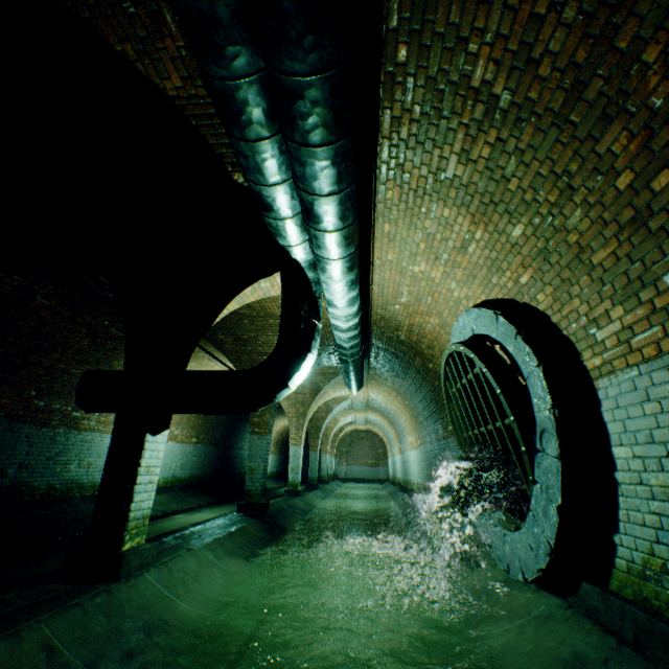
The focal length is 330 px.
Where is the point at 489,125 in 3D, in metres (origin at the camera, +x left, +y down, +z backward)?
(-1.36, -1.83, -2.93)

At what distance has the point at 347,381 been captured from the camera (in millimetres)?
10242

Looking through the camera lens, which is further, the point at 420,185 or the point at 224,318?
the point at 224,318

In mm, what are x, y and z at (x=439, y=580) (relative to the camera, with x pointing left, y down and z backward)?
(-1462, 3427, -4656)

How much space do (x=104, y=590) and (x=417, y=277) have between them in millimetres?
5441

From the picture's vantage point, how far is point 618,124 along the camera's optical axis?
86.9 inches

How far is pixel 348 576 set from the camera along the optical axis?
524 cm

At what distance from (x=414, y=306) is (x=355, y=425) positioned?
77.8 ft

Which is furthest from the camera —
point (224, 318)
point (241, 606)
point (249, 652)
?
point (224, 318)

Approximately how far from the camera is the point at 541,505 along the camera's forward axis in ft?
10.8

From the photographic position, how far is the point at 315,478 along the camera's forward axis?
57.5 ft

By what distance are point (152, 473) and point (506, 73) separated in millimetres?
5285

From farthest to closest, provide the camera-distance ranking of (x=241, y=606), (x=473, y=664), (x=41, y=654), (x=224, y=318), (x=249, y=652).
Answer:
(x=224, y=318)
(x=241, y=606)
(x=249, y=652)
(x=473, y=664)
(x=41, y=654)

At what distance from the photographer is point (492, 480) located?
4.82 meters

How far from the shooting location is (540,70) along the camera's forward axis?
2.39m

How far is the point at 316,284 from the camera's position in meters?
4.90

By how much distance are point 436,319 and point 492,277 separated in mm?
2101

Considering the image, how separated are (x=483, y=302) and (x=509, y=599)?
11.4 feet

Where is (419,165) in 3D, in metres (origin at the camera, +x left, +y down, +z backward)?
(-0.94, -1.86, -3.68)

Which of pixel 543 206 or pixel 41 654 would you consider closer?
pixel 41 654

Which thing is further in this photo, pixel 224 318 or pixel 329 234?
pixel 224 318

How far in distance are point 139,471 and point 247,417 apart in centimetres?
1664

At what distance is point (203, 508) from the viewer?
12398mm
